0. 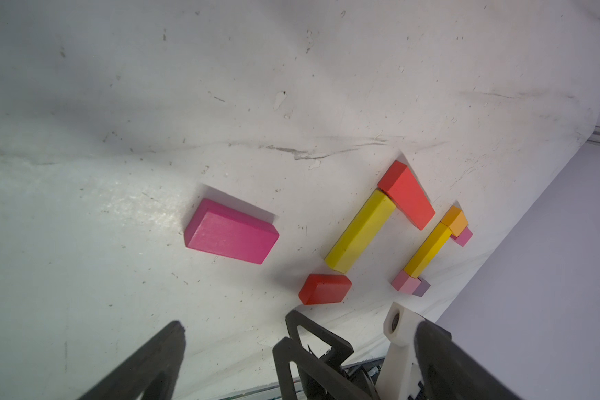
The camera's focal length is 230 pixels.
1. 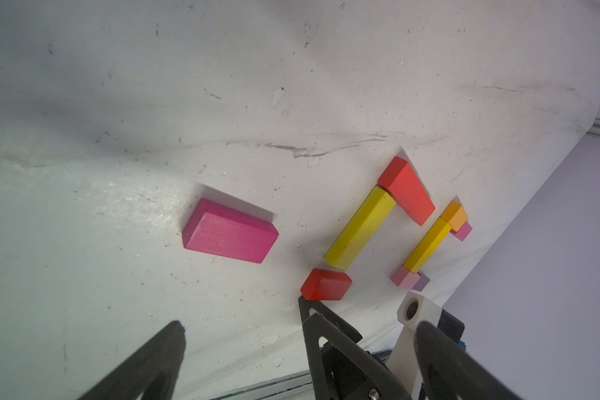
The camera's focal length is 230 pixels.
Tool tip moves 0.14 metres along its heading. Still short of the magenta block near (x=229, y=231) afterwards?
nope
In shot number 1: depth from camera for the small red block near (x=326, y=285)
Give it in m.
0.250 metres
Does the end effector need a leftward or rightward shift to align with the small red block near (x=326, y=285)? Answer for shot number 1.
right
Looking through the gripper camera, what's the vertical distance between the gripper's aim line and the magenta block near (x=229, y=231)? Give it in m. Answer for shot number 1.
0.003 metres up
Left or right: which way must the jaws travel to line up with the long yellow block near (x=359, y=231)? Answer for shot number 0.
right
